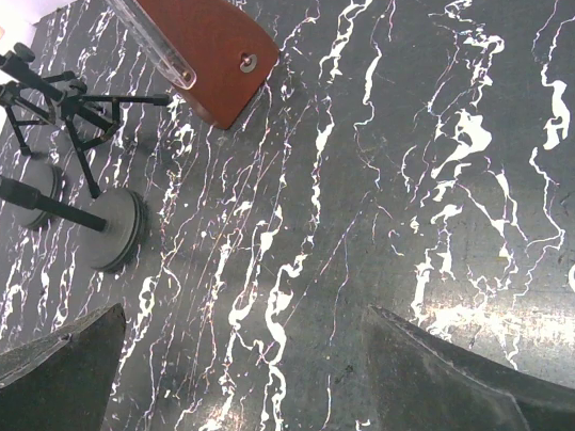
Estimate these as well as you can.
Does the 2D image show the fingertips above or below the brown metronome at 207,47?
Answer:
Below
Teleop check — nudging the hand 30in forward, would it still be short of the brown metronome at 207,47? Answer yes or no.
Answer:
No
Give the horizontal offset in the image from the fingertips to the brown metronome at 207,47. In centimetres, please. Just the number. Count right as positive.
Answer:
-3.5
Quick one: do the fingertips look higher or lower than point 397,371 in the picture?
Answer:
Higher
